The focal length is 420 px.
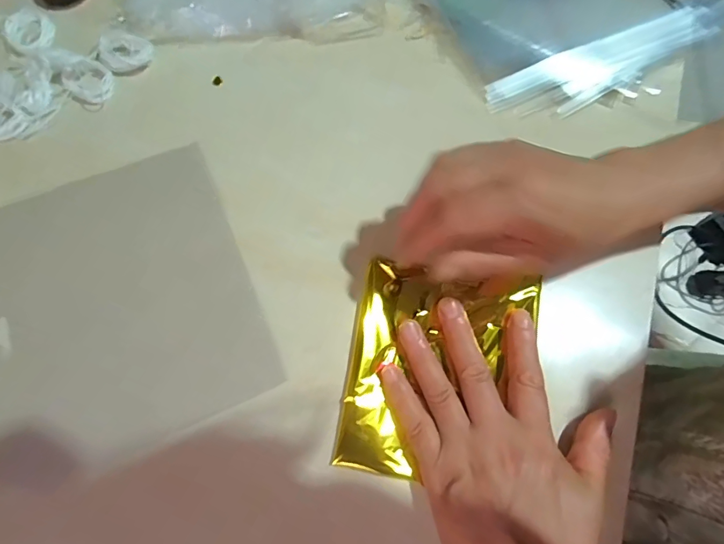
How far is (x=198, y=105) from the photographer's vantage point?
1.076 feet

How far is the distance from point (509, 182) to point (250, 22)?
10.76 inches

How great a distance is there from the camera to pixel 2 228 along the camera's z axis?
0.936ft

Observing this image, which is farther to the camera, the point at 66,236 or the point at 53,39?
the point at 53,39

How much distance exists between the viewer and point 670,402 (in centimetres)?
30.1

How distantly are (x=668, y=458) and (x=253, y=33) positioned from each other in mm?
433

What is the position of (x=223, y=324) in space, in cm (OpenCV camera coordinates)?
(-9.2, 3.5, 27.8)

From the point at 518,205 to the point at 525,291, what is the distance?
0.283 feet

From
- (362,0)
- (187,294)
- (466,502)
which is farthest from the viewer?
(362,0)

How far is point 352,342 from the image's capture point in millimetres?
271

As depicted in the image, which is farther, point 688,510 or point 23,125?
point 23,125

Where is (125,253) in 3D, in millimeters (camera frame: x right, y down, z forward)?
(-166, -13, 293)

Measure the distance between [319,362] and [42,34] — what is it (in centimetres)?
35.5

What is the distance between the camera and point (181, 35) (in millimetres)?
347

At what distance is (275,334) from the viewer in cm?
27.3

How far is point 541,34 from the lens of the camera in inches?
14.46

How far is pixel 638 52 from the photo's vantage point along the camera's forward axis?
1.146 feet

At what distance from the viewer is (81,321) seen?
273 mm

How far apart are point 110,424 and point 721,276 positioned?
82.7 cm

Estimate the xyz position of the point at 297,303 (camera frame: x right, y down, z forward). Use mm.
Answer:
(-43, 21, 280)

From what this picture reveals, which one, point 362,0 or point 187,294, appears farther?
point 362,0

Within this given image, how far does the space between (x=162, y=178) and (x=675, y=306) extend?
0.745 meters

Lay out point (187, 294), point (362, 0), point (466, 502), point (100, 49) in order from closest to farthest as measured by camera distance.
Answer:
point (466, 502) → point (187, 294) → point (100, 49) → point (362, 0)
